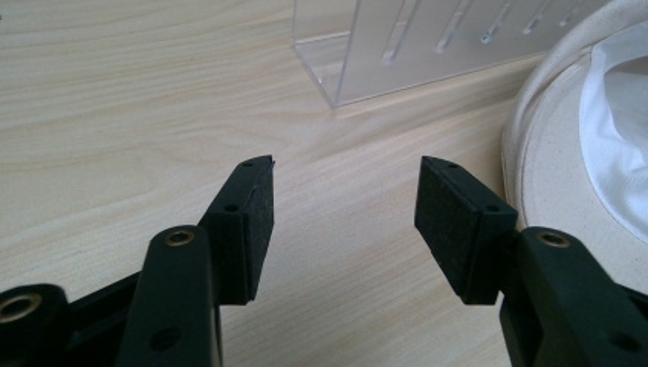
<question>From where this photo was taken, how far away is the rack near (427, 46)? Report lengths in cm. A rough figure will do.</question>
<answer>19</answer>
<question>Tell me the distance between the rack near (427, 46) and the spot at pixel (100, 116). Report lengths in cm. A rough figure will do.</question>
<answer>19</answer>
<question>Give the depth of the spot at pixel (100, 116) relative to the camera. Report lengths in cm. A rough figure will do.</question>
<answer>18</answer>
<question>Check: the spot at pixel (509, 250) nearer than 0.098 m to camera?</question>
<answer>yes</answer>
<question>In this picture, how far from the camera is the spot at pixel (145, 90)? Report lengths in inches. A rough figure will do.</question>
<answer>8</answer>
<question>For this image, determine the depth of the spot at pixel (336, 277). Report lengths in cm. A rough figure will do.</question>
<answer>15</answer>
